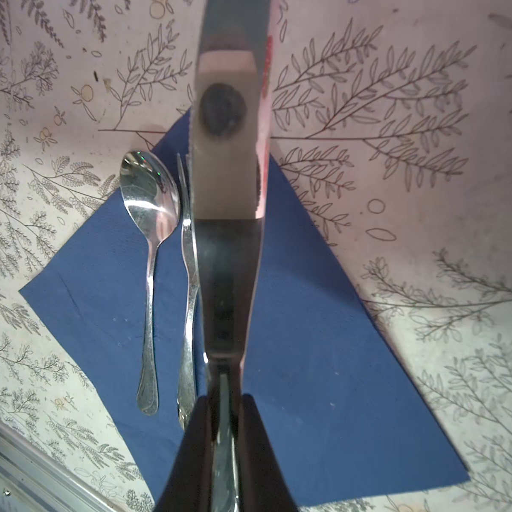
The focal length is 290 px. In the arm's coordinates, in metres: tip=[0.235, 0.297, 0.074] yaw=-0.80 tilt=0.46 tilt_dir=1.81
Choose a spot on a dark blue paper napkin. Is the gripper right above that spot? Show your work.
Dark blue paper napkin: pixel (360, 441)
Where the gripper would land: (269, 327)
Gap right in the image ≈ 0.048 m
Gap up in the image ≈ -0.051 m
Image right, in the arm's axes = (cos(yaw), sin(yaw)) = (cos(-0.80), sin(-0.80)) = (0.697, -0.717)
Image up, in the arm's axes = (-sin(yaw), cos(yaw)) = (0.717, 0.697)
Move = gap right × image right + gap up × image up = 0.048 × (0.697, -0.717) + (-0.051) × (0.717, 0.697) = (-0.003, -0.070) m
Target = tip + move = (0.235, 0.297) + (-0.003, -0.070) = (0.232, 0.227) m
Distance to move = √((-0.003)² + (-0.070)²) = 0.070 m
Lined up (within 0.02 m)? 0.070 ≥ 0.02, so no
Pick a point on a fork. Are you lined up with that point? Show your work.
Fork: pixel (186, 388)
Where the gripper would land: (269, 327)
Gap right in the image ≈ -0.050 m
Gap up in the image ≈ -0.049 m
Image right, in the arm's axes = (cos(yaw), sin(yaw)) = (cos(-0.80), sin(-0.80)) = (0.697, -0.717)
Image up, in the arm's axes = (-sin(yaw), cos(yaw)) = (0.717, 0.697)
Move = gap right × image right + gap up × image up = -0.050 × (0.697, -0.717) + (-0.049) × (0.717, 0.697) = (-0.070, 0.002) m
Target = tip + move = (0.235, 0.297) + (-0.070, 0.002) = (0.165, 0.299) m
Distance to move = √((-0.070)² + 0.002²) = 0.070 m
Lined up (within 0.02 m)? 0.070 ≥ 0.02, so no
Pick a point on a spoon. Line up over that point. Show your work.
Spoon: pixel (149, 190)
Where the gripper would land: (269, 327)
Gap right in the image ≈ -0.058 m
Gap up in the image ≈ 0.064 m
Image right, in the arm's axes = (cos(yaw), sin(yaw)) = (cos(-0.80), sin(-0.80)) = (0.697, -0.717)
Image up, in the arm's axes = (-sin(yaw), cos(yaw)) = (0.717, 0.697)
Move = gap right × image right + gap up × image up = -0.058 × (0.697, -0.717) + 0.064 × (0.717, 0.697) = (0.005, 0.086) m
Target = tip + move = (0.235, 0.297) + (0.005, 0.086) = (0.240, 0.383) m
Distance to move = √(0.005² + 0.086²) = 0.086 m
Lined up already (within 0.02 m)? 0.086 ≥ 0.02, so no
